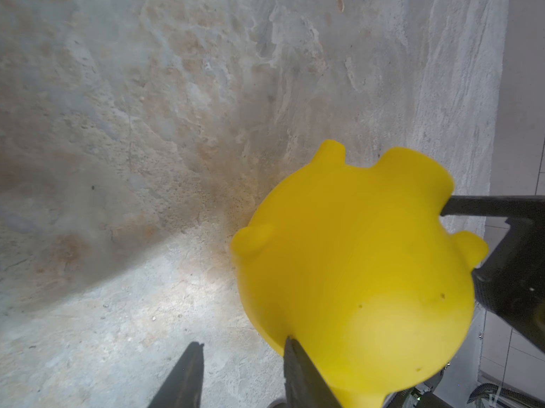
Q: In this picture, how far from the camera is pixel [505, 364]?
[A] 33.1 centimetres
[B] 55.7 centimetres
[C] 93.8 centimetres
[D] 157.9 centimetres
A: [B] 55.7 centimetres
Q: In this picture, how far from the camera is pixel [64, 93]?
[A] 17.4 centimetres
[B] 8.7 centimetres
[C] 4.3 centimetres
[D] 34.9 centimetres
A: [B] 8.7 centimetres
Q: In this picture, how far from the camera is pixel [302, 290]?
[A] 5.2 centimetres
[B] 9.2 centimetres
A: [B] 9.2 centimetres
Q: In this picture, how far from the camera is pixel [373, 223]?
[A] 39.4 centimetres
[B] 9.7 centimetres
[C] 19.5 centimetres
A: [B] 9.7 centimetres
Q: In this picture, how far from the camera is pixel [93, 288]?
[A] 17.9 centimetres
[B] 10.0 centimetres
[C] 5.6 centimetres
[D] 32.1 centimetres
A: [B] 10.0 centimetres
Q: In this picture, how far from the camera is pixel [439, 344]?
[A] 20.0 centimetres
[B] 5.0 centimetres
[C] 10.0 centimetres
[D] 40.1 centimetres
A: [C] 10.0 centimetres
